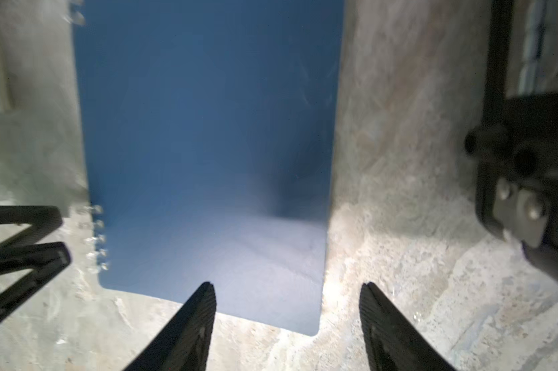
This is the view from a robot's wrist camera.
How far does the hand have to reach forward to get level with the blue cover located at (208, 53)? ~76mm.
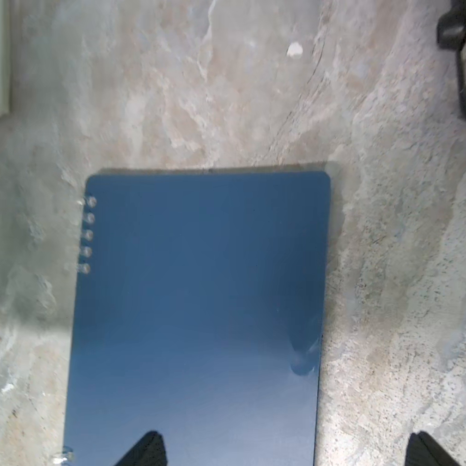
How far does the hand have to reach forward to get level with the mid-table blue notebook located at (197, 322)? ~89mm.
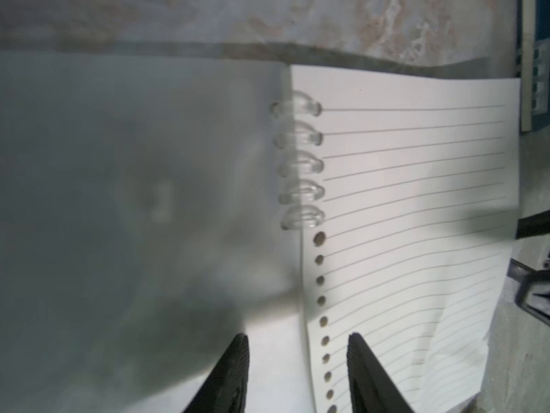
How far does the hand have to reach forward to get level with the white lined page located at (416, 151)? ~59mm.
